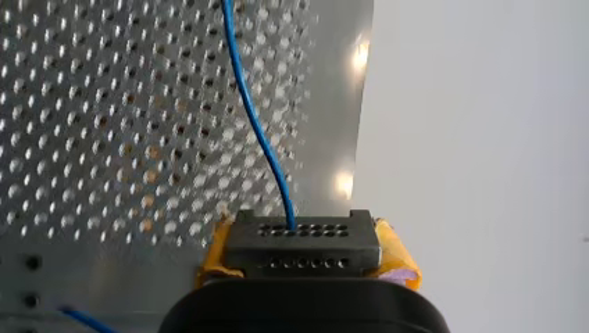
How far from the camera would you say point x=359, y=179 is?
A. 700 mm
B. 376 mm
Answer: B
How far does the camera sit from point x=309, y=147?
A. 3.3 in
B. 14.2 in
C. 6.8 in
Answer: B
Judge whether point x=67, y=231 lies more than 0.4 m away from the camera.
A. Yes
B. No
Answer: B
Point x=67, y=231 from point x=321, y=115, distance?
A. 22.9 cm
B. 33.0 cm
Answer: A
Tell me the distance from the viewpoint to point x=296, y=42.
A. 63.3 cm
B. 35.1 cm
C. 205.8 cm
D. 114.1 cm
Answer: B
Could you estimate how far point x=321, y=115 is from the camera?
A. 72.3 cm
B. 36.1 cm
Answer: B
